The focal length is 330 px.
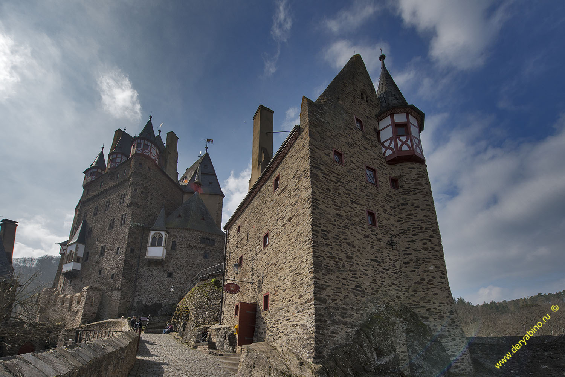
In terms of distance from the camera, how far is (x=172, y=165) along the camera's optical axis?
47.2 meters

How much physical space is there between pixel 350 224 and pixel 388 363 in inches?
184

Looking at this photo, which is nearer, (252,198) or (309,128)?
(309,128)

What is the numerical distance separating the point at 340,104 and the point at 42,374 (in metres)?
14.2

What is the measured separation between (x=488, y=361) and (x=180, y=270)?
26322 mm

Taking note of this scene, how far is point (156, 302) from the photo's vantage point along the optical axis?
102ft

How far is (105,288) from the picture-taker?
105 ft

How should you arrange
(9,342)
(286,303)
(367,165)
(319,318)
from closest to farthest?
(319,318)
(286,303)
(367,165)
(9,342)

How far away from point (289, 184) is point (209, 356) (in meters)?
8.17

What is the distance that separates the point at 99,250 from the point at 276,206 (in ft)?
93.9

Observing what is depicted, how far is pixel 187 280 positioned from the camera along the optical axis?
32281 mm

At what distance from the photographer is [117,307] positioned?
29953 mm

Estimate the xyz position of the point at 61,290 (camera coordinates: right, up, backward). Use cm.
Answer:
(-2448, -1135, -3669)

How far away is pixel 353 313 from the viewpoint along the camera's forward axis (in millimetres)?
10812

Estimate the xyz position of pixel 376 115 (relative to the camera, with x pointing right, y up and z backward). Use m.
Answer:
(4.74, 3.69, -16.70)

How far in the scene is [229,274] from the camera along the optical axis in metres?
19.8

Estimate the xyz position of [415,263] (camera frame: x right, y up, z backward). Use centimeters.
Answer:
(526, -295, -1308)

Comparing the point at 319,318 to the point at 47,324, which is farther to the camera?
the point at 47,324

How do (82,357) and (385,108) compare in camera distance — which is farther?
(385,108)

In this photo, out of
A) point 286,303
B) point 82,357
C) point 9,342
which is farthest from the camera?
point 9,342

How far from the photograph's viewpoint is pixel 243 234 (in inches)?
743

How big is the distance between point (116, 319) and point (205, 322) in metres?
5.13

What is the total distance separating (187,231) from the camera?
33.9m
